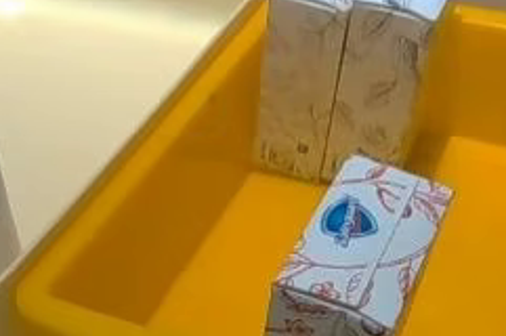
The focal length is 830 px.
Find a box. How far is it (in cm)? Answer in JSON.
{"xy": [343, 288], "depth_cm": 22.0}
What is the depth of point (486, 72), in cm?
40.3
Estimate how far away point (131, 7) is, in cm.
52.5
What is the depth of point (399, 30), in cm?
33.5
